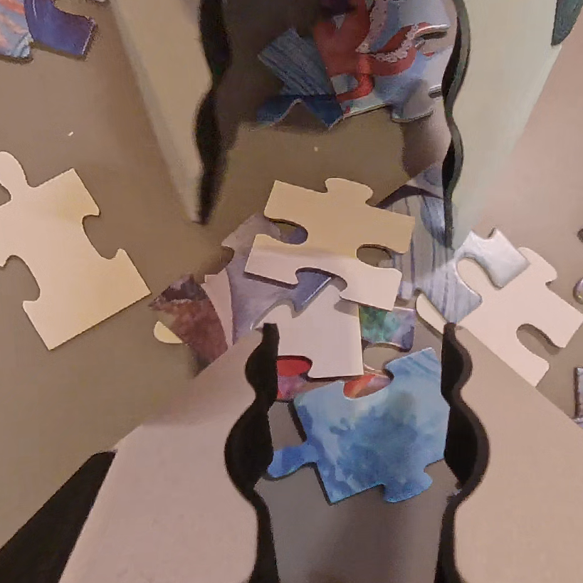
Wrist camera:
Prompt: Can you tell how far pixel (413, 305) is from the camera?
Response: About 18.2 cm

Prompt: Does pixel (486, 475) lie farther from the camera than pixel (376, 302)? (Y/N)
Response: N

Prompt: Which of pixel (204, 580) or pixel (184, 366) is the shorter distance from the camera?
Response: Pixel (204, 580)

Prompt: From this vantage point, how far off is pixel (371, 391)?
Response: About 17.4 cm

